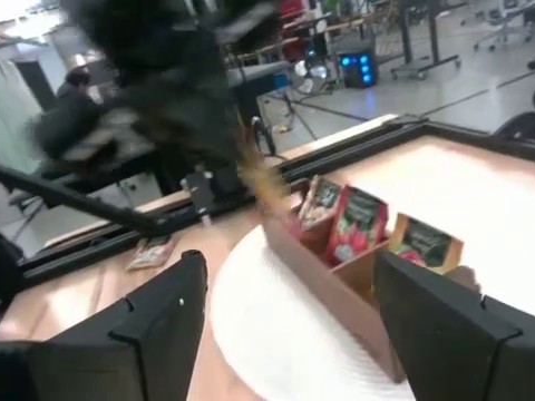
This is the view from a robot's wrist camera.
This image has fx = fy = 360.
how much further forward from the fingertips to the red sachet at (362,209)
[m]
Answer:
0.220 metres ahead.
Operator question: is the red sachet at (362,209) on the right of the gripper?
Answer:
Yes
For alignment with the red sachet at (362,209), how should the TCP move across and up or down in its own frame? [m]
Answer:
It's 0.089 metres to the right and 0.070 metres down in the gripper's frame.
